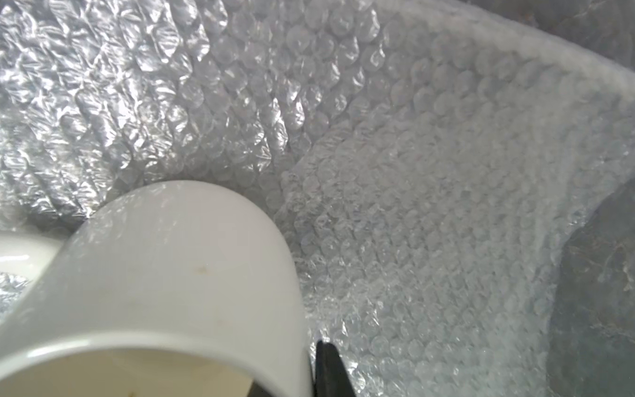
Looking at this photo, is the spot at column 528, row 132 or the spot at column 582, row 253 farther from where the picture was taken? Reply in plain English.
=> Of the spot at column 528, row 132 and the spot at column 582, row 253, the one farther from the camera is the spot at column 582, row 253.
Which one's nearer, the spot at column 405, row 231 or the spot at column 76, row 71? Reply in plain English.
=> From the camera's viewpoint, the closer of the spot at column 405, row 231 and the spot at column 76, row 71 is the spot at column 76, row 71.
From this vantage point, how far off is the spot at column 627, row 45? Reply in plain English.
=> The spot at column 627, row 45 appears at a camera distance of 18.0 cm.
Which is further into the scene, the spot at column 573, row 174 or the spot at column 285, row 185? Reply in plain English.
=> Between the spot at column 573, row 174 and the spot at column 285, row 185, the object deeper in the scene is the spot at column 573, row 174.
